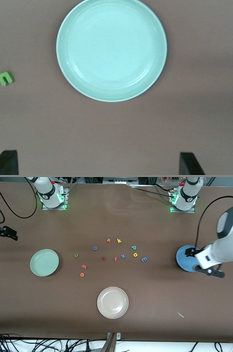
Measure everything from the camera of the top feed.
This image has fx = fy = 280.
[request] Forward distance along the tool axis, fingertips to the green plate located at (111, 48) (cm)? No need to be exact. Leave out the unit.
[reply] 36
